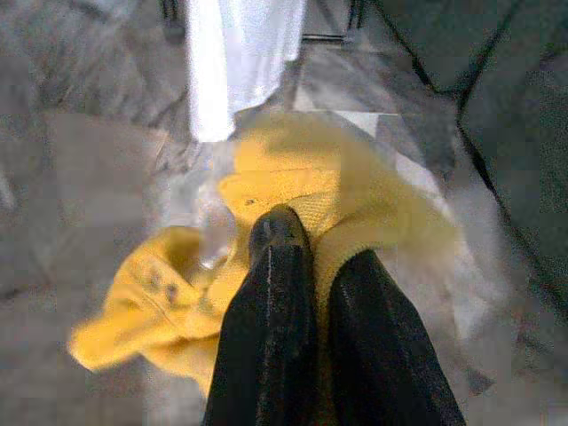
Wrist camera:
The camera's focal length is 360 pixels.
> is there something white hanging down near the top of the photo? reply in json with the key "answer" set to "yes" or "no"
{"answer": "yes"}
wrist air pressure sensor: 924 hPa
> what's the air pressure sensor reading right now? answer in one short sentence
the air pressure sensor reads 924 hPa.
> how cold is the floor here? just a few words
can't tell from a photo
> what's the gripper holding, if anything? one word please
cloth
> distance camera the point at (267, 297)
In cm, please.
6.2cm
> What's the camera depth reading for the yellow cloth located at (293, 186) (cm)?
10.6cm
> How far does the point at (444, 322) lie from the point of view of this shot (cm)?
74.8cm
